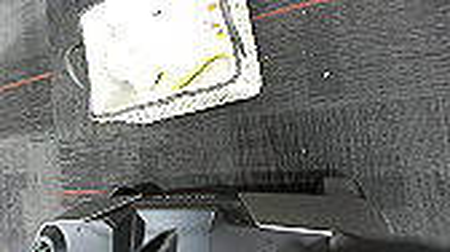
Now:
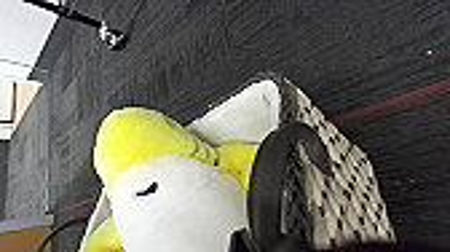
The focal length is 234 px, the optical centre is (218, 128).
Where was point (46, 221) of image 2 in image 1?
out of view
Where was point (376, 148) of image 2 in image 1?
[261, 38]
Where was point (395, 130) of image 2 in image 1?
[271, 28]
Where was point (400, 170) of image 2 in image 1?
[269, 50]
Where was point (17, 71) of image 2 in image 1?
out of view
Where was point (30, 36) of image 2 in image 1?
out of view
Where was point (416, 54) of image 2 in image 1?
out of view
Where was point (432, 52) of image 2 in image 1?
out of view
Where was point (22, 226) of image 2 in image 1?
out of view
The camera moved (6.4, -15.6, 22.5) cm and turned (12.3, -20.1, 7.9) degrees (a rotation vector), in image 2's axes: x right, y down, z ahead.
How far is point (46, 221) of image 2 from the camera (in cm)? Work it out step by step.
Match in image 1: out of view, so can't triangulate
Depth ~ 129.8 cm
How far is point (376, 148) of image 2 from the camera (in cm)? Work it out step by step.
Match in image 1: (261, 38)
Lens distortion: small
With the camera's turn undone = (261, 38) rotated by (-12.3, 20.1, -7.9) degrees = (339, 74)
Shift in y = 74 - 148 = -74 px
Pixels from centre = 74 - 128 = -54 px
Depth = (focal length * move down - pixels from centre * move ahead) / shift = (234 * (-15.6) - (-54) * 22.5) / (-74) = (-3650.4 - (-1215)) / (-74) = -2435.4 / (-74) = 32.9 cm
